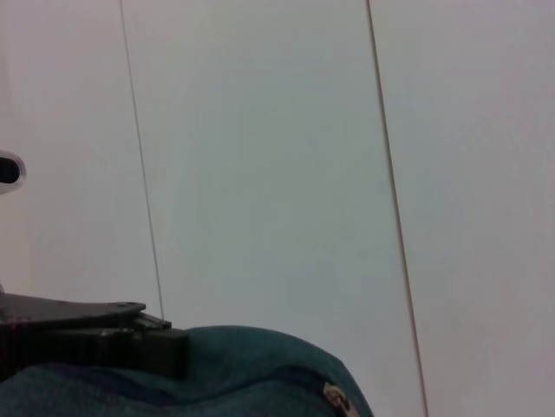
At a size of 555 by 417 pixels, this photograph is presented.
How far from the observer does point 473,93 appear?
0.40 meters

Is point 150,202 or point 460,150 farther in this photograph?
point 150,202

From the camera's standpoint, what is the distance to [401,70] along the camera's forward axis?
16.92 inches

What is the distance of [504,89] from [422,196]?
0.328 feet

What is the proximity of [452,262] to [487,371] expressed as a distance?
85 mm

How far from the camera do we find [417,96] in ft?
1.39

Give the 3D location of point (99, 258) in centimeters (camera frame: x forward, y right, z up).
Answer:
(72.1, -25.1, -6.6)

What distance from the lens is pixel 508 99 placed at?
380 millimetres

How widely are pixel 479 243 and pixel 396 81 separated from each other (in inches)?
5.75

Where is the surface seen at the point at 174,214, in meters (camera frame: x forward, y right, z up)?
(0.621, -0.128, -0.005)

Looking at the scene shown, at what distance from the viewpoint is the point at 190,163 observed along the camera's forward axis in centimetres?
59.6

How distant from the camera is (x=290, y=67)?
49.8 cm

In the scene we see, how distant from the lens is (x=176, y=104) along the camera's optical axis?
0.60 meters

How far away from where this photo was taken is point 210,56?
0.56 meters

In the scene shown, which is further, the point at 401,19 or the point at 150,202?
the point at 150,202

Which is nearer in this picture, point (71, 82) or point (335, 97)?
point (335, 97)

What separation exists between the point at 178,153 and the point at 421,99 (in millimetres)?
298

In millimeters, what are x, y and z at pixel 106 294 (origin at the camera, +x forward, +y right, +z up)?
(720, -241, -114)

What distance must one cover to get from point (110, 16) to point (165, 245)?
289 millimetres

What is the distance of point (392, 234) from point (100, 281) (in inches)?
17.68

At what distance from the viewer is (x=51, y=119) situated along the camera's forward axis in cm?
76.1
